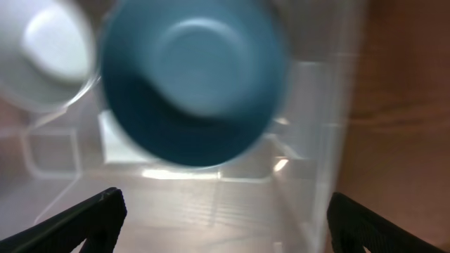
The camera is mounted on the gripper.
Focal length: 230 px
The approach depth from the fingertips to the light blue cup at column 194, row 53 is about 20 cm.
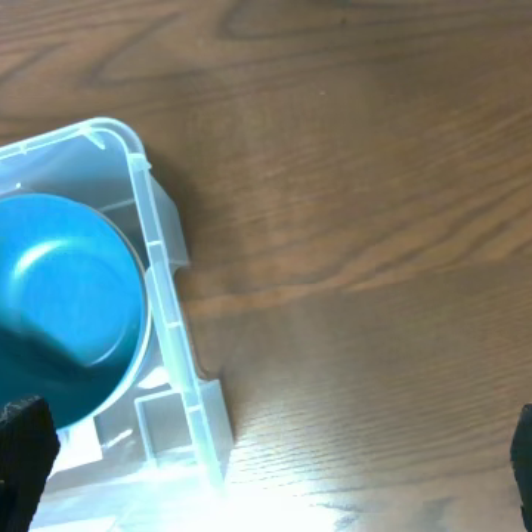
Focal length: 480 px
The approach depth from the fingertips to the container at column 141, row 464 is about 23 cm.
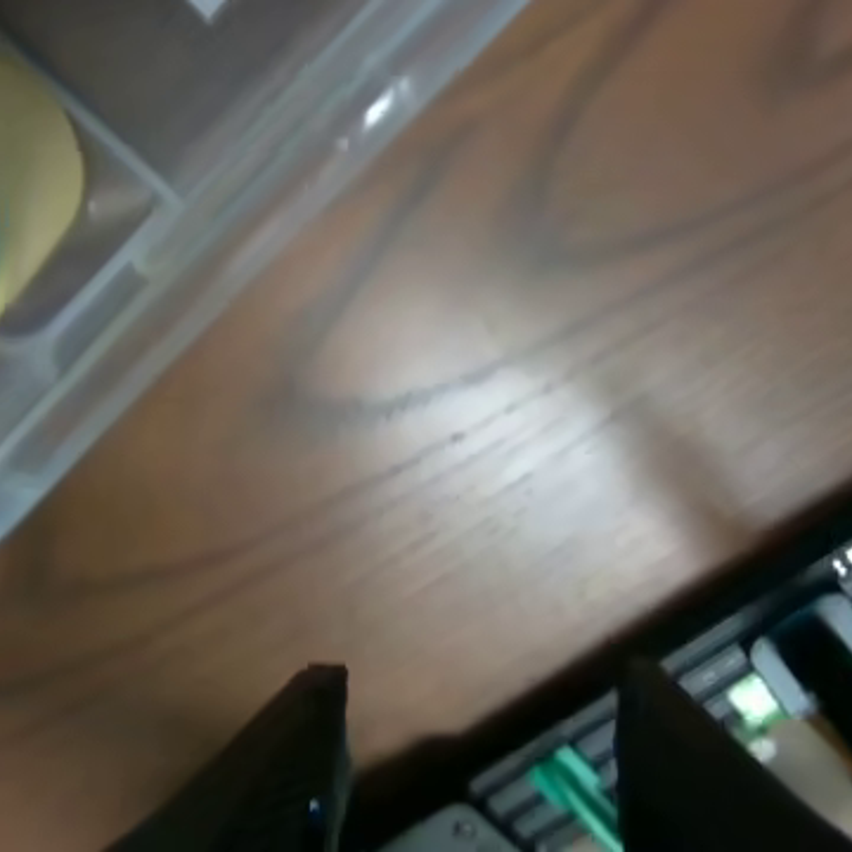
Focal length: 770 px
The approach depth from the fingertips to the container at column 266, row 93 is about 16 cm.
